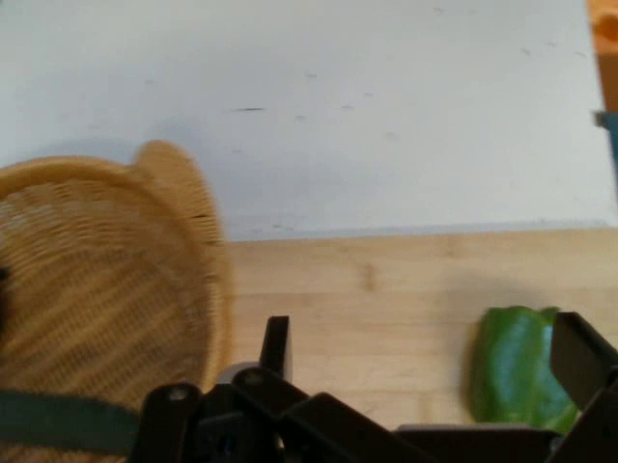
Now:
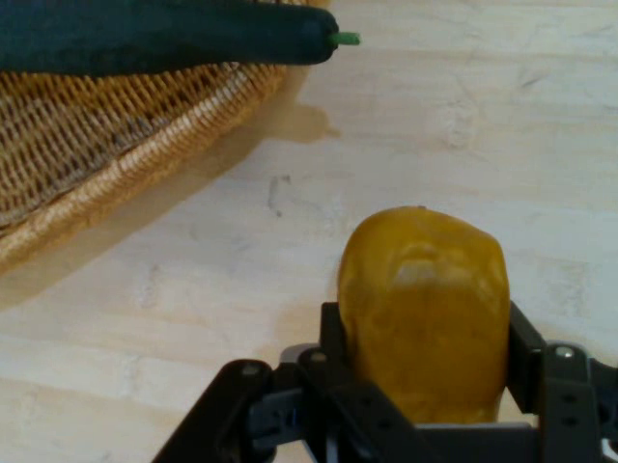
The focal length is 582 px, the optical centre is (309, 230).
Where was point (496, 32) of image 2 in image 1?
[342, 377]
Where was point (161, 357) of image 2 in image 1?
out of view
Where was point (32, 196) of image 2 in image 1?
out of view
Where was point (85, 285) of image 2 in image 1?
out of view
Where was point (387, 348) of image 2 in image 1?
out of view
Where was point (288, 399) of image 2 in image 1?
moved
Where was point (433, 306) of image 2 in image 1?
out of view
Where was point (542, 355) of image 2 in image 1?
on the gripper
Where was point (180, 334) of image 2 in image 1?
out of view
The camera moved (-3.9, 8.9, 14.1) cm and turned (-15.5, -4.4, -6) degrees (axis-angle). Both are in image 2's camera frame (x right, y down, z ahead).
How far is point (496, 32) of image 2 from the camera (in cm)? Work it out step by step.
Same point in image 1: (342, 377)
Lens distortion: small
With the camera's turn undone = (342, 377) rotated by (15.5, 4.4, 6) degrees = (379, 222)
Disparity in y = 222 - 32 = 190 px
Pixels from centre = 222 - 230 = -8 px
Depth = (focal length * move down - pixels from centre * move ahead) / disparity = (582 * 8.9 - (-8) * 14.1) / 190 = (5179.8 - (-112.8)) / 190 = 5292.6 / 190 = 27.9 cm
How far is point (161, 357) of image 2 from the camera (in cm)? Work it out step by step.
Same point in image 1: out of view, so can't triangulate
Depth by eye ~ 29.7 cm
